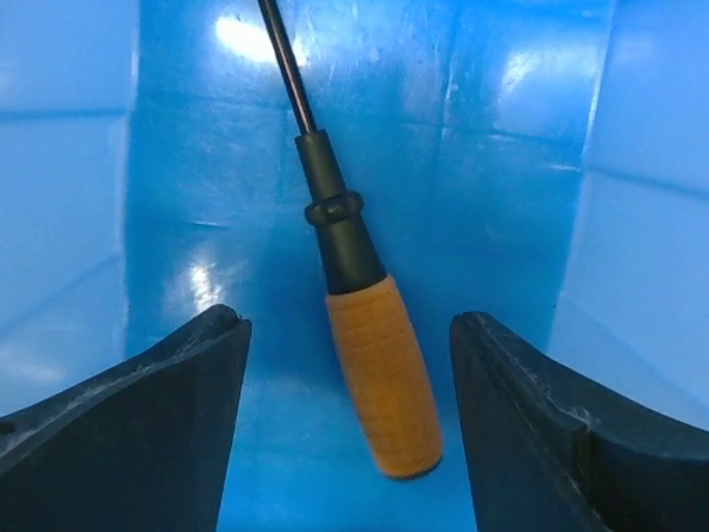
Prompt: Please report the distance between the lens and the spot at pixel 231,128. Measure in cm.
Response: about 16.0 centimeters

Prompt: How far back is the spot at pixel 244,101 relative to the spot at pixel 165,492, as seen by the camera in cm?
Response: about 6.8 centimeters

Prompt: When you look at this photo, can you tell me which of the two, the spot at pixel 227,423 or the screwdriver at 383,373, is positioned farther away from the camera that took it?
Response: the screwdriver at 383,373

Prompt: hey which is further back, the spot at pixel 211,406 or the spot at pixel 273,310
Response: the spot at pixel 273,310

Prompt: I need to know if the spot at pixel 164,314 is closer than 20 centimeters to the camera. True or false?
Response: true

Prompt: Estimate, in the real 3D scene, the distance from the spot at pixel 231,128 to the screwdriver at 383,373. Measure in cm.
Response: about 7.5 centimeters

